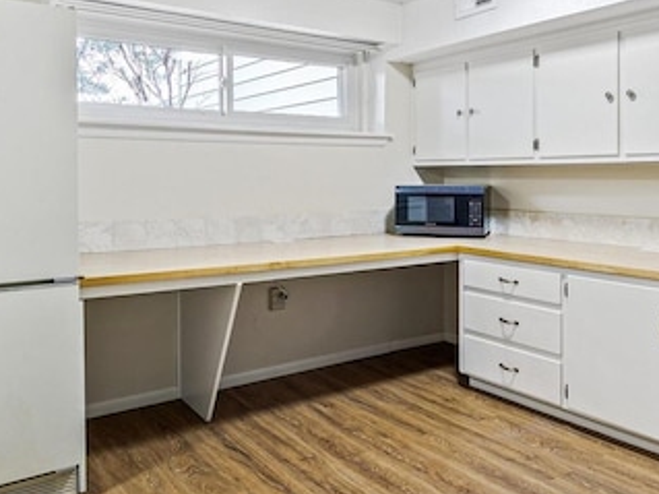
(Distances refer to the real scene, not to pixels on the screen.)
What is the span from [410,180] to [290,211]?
3.05 feet

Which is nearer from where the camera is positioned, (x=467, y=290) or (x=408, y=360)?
(x=467, y=290)

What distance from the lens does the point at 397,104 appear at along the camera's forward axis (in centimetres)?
406

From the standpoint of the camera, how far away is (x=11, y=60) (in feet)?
6.96

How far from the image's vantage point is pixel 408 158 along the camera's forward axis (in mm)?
4157

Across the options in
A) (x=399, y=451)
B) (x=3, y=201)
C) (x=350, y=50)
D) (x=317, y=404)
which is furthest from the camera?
(x=350, y=50)

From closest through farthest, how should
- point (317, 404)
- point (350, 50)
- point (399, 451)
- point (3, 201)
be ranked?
point (3, 201) < point (399, 451) < point (317, 404) < point (350, 50)

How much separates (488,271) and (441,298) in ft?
4.01

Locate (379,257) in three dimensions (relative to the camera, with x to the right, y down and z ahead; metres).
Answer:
(0.24, 0.04, 3.07)

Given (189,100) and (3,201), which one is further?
(189,100)

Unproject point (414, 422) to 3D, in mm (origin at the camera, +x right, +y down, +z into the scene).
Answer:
(399, 801, 3043)

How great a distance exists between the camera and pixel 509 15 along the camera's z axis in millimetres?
3146

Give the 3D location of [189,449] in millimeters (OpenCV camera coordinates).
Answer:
(-577, 835, 2828)

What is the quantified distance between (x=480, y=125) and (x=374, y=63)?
0.83 m

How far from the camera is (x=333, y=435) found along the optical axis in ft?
9.64

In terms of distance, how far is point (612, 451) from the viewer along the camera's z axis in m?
2.67

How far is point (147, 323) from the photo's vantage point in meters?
3.34

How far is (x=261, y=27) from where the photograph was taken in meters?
3.40

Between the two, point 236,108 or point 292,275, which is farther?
point 236,108

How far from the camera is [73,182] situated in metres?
2.25

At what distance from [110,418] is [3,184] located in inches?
58.0

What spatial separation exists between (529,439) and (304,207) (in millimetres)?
1733

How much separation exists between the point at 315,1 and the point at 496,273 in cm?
177
